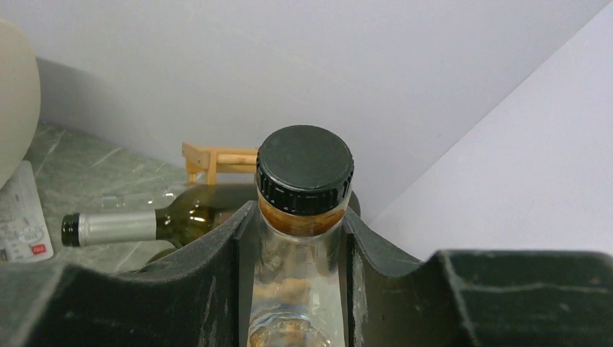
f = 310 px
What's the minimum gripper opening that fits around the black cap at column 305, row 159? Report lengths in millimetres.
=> About 30mm.
